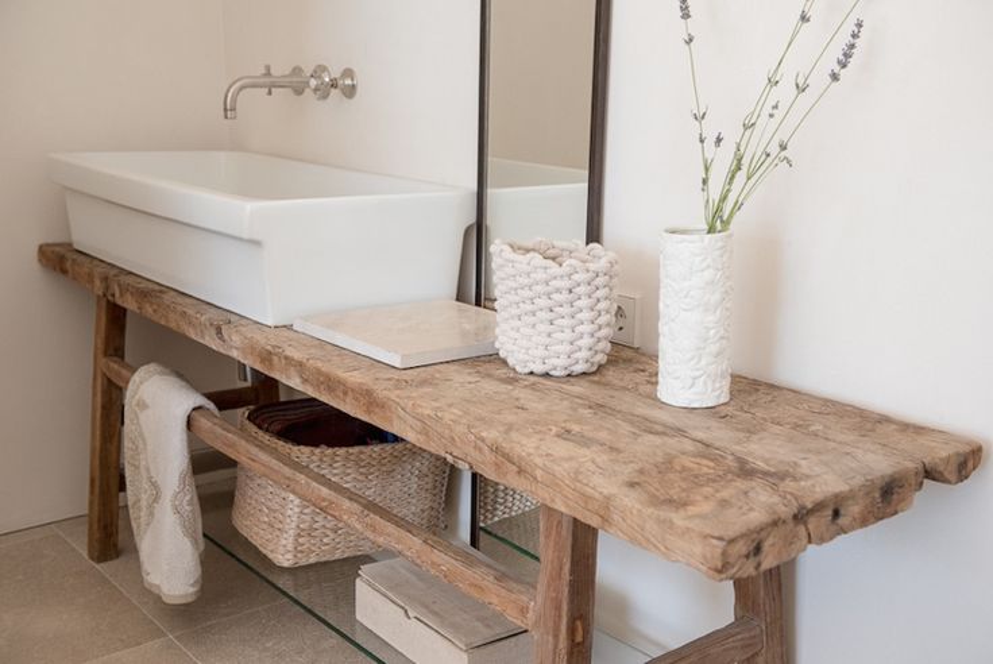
I want to know how far the white knitted basket @ x=553, y=305 is from the white textured vase @ x=695, y=319. 21 centimeters
Between the white knitted basket @ x=553, y=305 and the white towel with lace trim, which is nearer the lens? the white knitted basket
Need depth of the spot at pixel x=549, y=45 from the camera. 265 centimeters
Depth-wise, the white rectangular sink basin or the white textured vase: which comes first? the white textured vase
Estimate the camera's range to the woven wicker basket @ x=352, y=470. 287 centimeters
